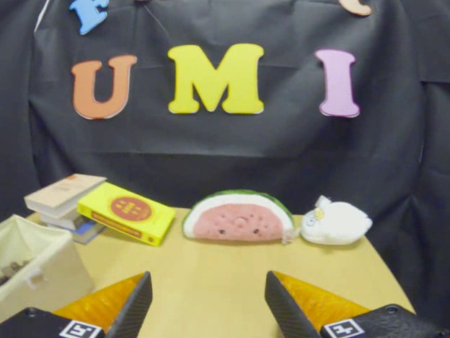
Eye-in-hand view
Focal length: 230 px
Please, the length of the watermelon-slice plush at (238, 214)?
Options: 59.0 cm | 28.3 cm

28.3 cm

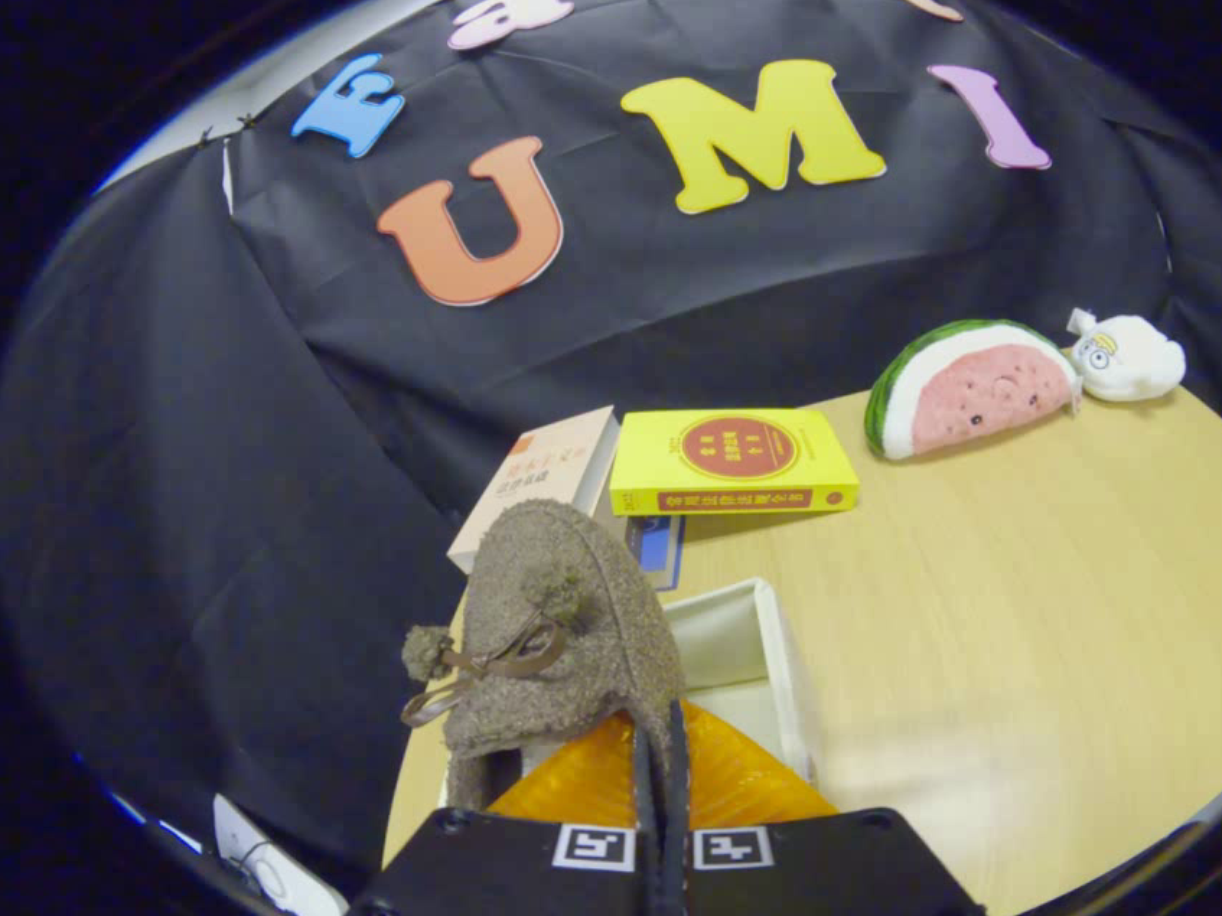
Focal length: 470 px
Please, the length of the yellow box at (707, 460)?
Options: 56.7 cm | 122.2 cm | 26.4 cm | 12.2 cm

26.4 cm

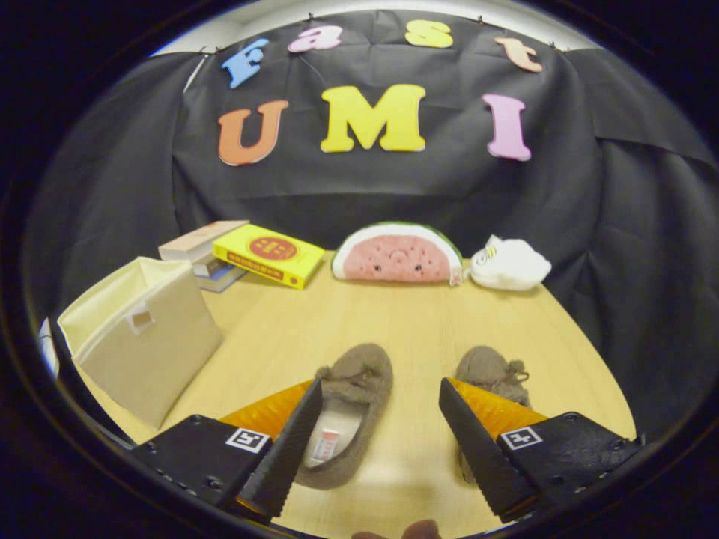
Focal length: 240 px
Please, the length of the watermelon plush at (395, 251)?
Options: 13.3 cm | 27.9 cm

27.9 cm

